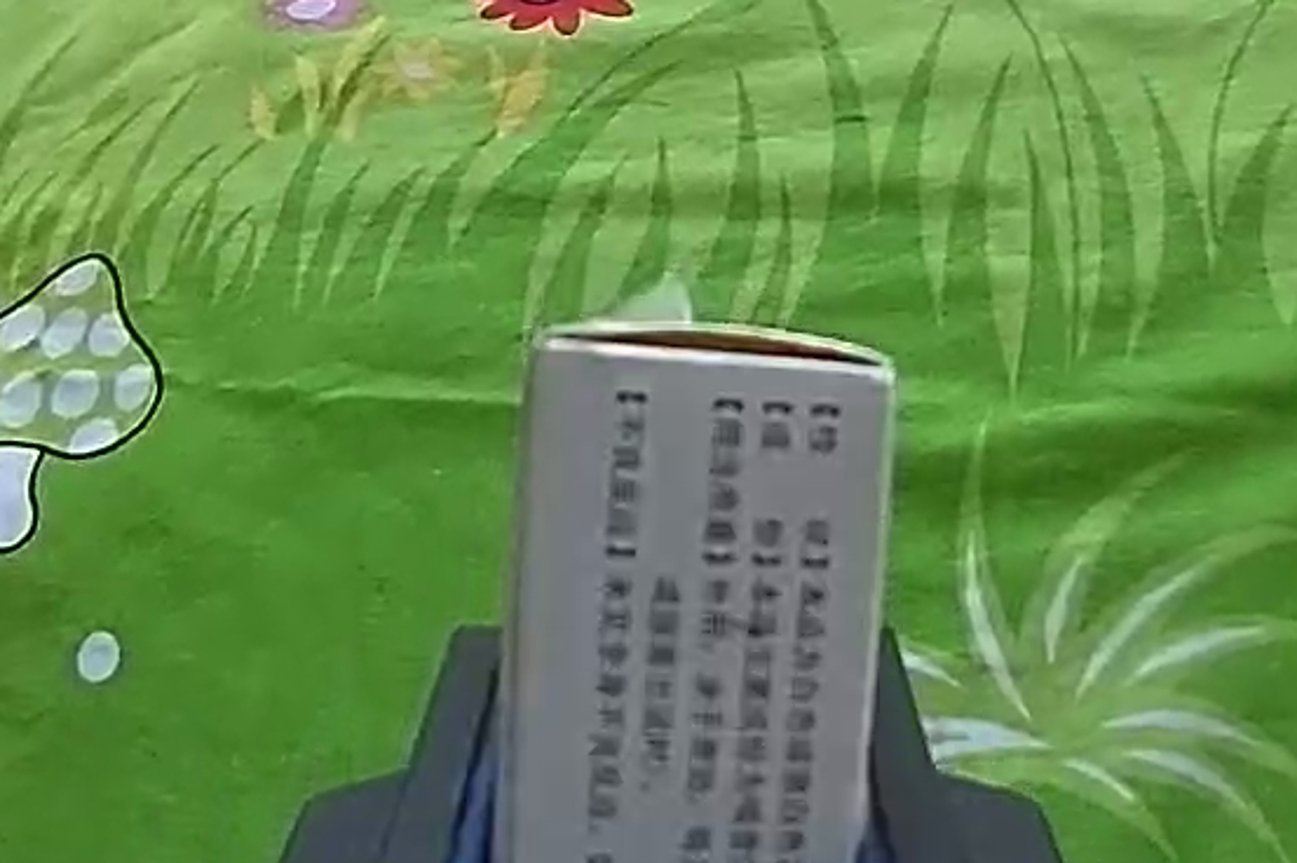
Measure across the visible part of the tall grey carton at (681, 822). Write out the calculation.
True size ≈ 2.4 cm
Edge pixels: (495, 811), (865, 833)
Size in the image = √((865 - 495)² + (833 - 811)²) = 371 px
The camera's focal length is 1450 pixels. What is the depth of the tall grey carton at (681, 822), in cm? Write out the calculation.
Depth = focal length × true size / size in the image = 1450 × 2.4 / 371 = 9.4 cm
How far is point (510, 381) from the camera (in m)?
0.263
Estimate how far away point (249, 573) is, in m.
0.251
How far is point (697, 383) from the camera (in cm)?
9.3
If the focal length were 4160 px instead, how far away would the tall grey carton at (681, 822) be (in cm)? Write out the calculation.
Depth = focal length × true size / size in the image = 4160 × 2.4 / 371 = 26.9 cm
